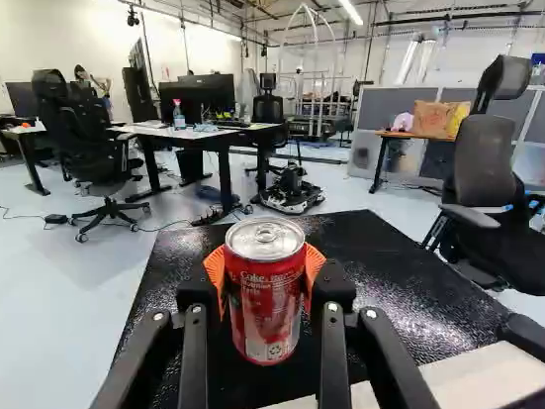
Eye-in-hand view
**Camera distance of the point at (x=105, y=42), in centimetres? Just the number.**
490.7

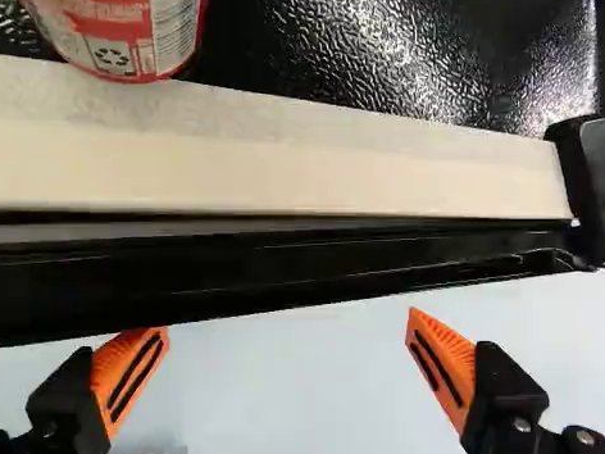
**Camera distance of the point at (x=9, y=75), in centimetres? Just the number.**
9.6

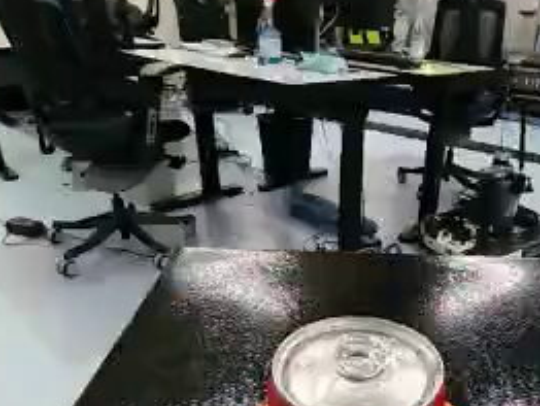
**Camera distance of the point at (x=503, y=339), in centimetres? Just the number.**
33.0

